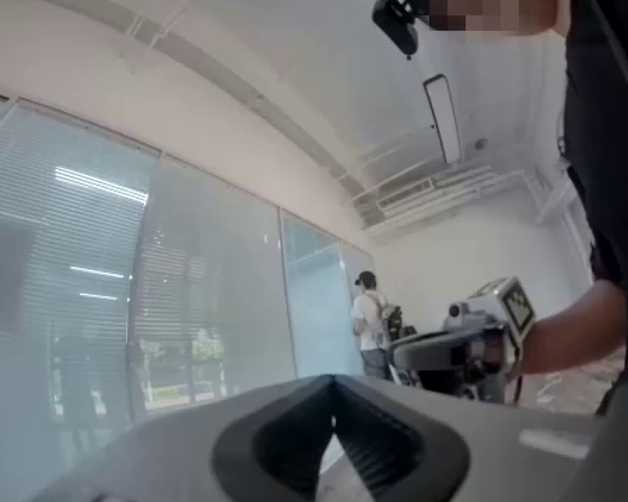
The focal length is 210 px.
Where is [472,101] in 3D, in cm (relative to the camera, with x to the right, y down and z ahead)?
(166.8, -166.1, 170.9)

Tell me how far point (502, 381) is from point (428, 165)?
11.225 feet

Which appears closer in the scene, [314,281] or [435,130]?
[314,281]

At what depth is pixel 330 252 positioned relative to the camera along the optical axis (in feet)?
7.505

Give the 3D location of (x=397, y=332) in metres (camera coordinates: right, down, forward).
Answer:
(0.701, 0.670, 1.600)

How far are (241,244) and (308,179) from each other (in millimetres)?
1426

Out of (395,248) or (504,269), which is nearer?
(504,269)

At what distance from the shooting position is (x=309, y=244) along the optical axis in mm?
2030

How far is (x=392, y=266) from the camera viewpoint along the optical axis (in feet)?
10.948

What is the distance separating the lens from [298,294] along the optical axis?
164.2 cm

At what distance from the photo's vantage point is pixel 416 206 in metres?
2.826

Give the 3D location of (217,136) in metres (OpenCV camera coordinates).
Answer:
(-0.768, -0.930, 1.527)

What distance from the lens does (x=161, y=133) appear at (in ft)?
3.676

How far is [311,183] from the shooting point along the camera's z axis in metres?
2.508

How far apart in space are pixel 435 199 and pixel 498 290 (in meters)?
2.965

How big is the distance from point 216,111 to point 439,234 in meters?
3.294

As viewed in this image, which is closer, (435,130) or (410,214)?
(435,130)

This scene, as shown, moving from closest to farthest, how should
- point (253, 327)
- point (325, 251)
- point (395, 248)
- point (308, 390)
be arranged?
point (308, 390), point (253, 327), point (325, 251), point (395, 248)

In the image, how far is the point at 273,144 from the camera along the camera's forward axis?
84.10 inches

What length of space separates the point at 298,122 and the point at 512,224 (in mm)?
3152

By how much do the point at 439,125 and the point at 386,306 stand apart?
5.638ft

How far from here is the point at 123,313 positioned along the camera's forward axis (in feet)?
2.340

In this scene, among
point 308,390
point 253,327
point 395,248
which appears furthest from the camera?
point 395,248
